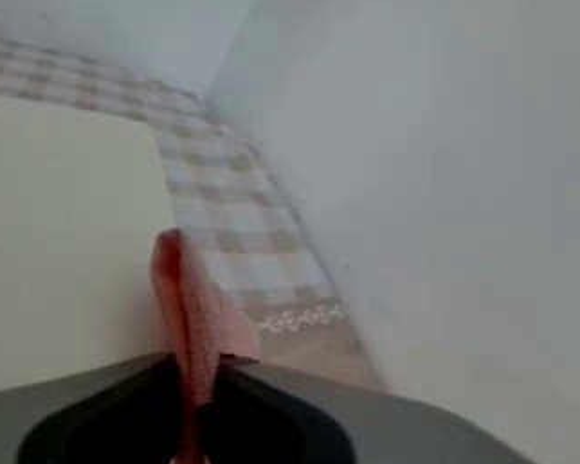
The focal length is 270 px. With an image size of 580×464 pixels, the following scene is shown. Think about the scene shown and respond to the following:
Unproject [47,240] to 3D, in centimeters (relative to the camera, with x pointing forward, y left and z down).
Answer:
(9.9, 11.8, 0.6)

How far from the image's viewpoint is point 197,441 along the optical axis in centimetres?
8.7

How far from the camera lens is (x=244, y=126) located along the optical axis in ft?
1.67

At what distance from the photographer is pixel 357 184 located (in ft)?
1.17

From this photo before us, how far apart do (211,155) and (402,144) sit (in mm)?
250

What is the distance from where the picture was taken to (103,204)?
0.14 metres

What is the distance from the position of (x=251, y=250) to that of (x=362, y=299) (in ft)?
0.50

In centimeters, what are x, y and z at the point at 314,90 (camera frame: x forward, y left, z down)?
(40.2, -4.6, -21.4)

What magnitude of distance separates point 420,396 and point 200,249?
0.939 ft

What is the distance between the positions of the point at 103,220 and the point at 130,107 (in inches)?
11.97

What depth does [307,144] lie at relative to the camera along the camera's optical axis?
16.22 inches

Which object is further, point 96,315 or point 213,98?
point 213,98

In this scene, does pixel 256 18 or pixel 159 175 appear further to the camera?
pixel 256 18

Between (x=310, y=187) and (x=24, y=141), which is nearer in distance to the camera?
(x=24, y=141)

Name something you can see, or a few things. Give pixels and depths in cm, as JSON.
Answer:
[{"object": "thin red cloth", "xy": [177, 288], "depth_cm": 10.1}]

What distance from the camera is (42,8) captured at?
268mm

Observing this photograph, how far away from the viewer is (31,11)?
0.26 meters

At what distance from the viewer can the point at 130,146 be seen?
0.18 m
